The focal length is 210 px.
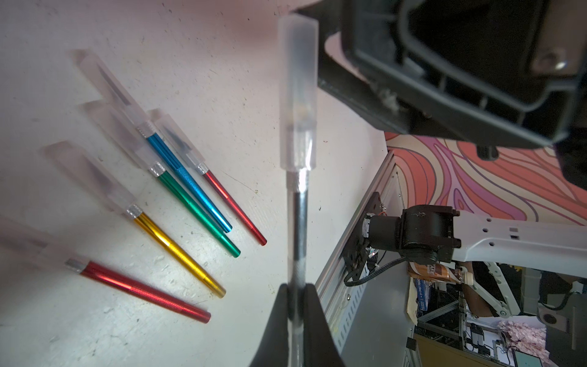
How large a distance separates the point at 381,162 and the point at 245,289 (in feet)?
1.500

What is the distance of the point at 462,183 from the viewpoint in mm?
557

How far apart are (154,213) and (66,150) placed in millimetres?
56

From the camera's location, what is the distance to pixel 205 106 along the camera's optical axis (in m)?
0.176

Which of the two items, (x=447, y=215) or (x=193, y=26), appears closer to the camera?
(x=193, y=26)

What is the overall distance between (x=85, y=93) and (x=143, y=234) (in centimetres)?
8.7

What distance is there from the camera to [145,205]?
0.140 m

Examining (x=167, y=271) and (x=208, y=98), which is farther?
(x=208, y=98)

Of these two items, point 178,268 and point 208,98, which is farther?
point 208,98

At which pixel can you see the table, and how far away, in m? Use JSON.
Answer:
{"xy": [222, 63], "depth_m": 0.189}

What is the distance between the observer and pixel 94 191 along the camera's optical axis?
0.121 m

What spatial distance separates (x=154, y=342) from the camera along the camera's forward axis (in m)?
0.141

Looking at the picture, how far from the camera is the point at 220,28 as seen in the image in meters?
0.189

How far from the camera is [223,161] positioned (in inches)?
7.34

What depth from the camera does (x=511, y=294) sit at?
94.1cm

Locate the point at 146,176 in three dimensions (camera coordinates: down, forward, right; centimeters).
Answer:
(-0.3, 14.1, -10.2)

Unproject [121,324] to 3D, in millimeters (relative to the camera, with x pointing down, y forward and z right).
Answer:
(85, 128, -108)

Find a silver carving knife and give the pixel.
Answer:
(298, 222)

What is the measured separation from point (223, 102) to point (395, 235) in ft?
1.115
